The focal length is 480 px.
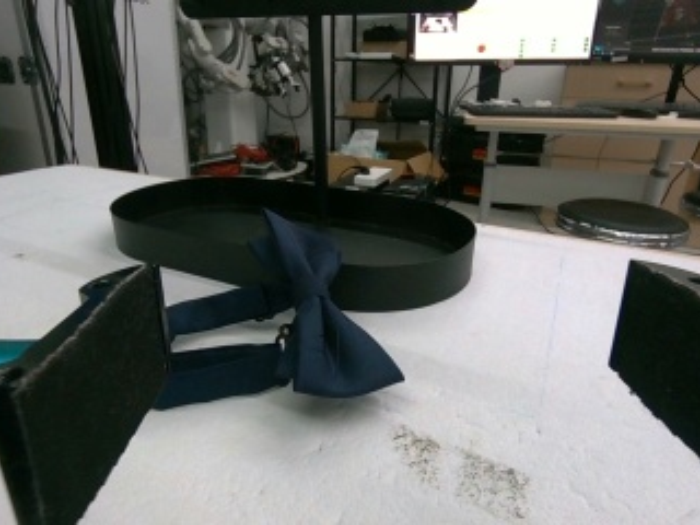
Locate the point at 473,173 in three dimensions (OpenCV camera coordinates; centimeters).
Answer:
(69.6, -50.0, 269.8)

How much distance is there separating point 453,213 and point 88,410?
330 mm

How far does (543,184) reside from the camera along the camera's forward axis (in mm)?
1847

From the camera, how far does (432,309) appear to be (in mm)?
284

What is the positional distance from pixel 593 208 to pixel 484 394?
4.119 ft

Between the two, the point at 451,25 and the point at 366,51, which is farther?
the point at 366,51

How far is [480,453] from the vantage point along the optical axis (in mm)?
178

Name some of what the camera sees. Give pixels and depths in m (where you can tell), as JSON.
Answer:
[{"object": "tray wall", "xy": [399, 272], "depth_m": 0.270}, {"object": "bow tie", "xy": [313, 318]}]

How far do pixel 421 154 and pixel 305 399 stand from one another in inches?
105.57

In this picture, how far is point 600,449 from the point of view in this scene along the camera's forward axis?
181 millimetres

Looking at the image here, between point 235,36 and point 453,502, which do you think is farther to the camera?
point 235,36

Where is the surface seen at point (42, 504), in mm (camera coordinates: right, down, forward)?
(-35, 28, 53)

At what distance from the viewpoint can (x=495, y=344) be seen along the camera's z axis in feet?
0.818

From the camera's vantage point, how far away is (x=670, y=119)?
142.2cm

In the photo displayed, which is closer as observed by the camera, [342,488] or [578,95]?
[342,488]

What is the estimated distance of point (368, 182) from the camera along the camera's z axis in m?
1.774

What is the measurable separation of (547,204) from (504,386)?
182.4 centimetres

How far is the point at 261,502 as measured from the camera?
156 millimetres
